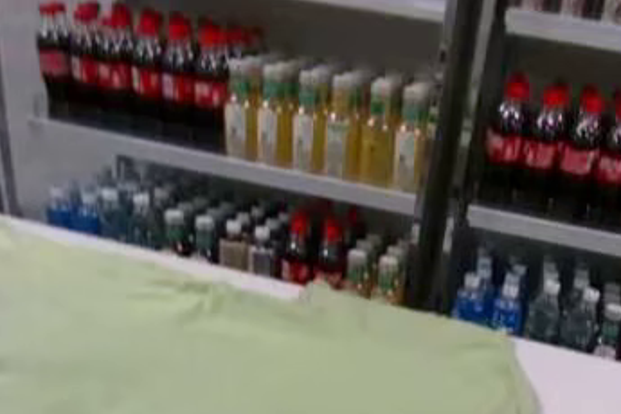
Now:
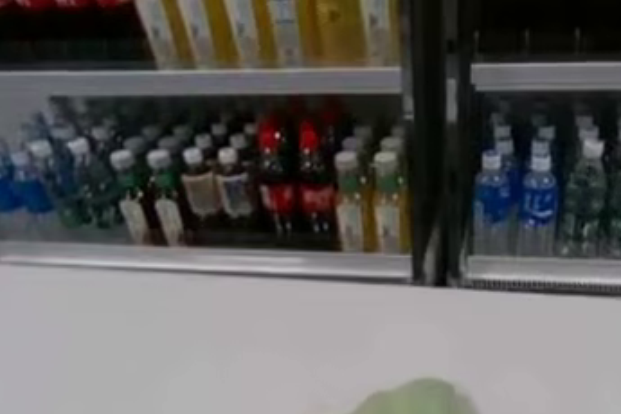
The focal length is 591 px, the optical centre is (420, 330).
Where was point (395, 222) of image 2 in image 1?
hidden
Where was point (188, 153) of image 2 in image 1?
[230, 224]
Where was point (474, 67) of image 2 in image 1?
[470, 208]
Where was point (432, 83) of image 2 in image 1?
[436, 217]
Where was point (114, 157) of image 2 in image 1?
[167, 214]
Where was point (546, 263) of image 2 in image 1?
hidden
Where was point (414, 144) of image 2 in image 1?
[413, 260]
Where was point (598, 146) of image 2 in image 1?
[556, 286]
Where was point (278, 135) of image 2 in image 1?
[306, 226]
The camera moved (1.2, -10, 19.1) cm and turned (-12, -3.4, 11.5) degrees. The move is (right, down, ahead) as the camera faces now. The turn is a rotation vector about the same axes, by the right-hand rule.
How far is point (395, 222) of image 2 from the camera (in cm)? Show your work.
In image 1: hidden, so can't triangulate
Depth by eye ≈ 107.4 cm
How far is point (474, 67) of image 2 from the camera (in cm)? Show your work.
In image 1: (470, 208)
Lens distortion: small
Corrected for the turn = (470, 208) rotated by (12, 3.4, -11.5) degrees = (470, 59)
Shift in y = 59 - 67 = -8 px, too small to triangulate
Depth by eye ≈ 87.5 cm
